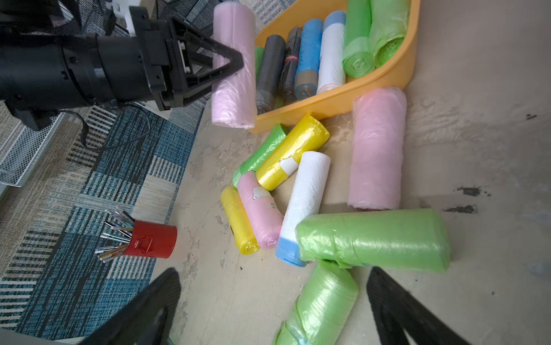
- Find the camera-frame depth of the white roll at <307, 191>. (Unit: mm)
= 268
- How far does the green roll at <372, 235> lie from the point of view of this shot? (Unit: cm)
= 18.6
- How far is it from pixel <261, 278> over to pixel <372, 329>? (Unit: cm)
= 17.0
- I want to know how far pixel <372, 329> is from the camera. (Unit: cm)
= 20.0
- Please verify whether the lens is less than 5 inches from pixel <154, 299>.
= yep
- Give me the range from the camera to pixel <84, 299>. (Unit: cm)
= 56.6
